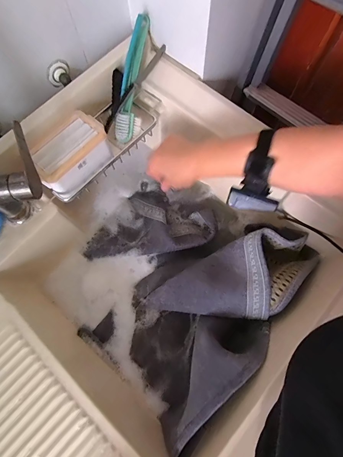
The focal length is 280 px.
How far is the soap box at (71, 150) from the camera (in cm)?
46.8
